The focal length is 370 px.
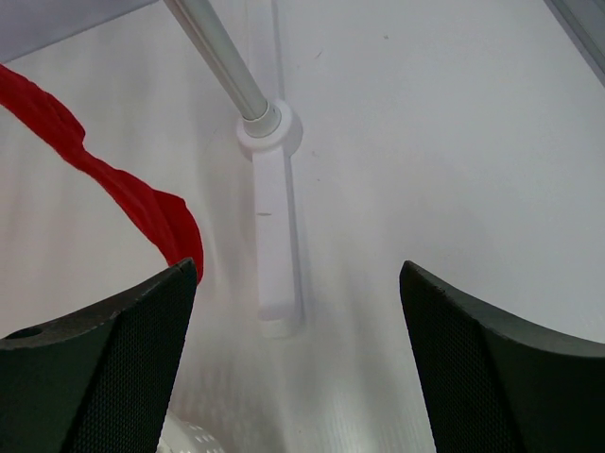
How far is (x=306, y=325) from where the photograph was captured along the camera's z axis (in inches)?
11.05

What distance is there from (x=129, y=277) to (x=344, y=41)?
31.3cm

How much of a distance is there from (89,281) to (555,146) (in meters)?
0.417

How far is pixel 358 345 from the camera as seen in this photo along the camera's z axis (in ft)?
0.873

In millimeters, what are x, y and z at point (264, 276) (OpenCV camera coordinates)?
(-30, 39, 283)

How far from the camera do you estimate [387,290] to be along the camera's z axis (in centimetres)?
27.6

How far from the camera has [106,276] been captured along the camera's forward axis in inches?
13.52

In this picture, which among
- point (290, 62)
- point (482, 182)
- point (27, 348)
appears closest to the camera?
point (27, 348)

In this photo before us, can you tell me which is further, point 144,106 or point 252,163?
point 144,106

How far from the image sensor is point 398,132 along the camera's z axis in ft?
1.057

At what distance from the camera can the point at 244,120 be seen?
31.7 centimetres

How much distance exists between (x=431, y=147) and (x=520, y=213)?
86 millimetres

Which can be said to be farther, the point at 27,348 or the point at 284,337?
the point at 284,337

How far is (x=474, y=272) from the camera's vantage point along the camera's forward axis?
26.5 centimetres

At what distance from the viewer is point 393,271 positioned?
0.916 ft

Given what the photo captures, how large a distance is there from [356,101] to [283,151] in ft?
0.290

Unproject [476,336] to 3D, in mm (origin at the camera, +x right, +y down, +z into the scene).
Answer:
(40, 25, 84)

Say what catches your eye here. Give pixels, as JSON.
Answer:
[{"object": "red hanging sock", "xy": [143, 202]}]
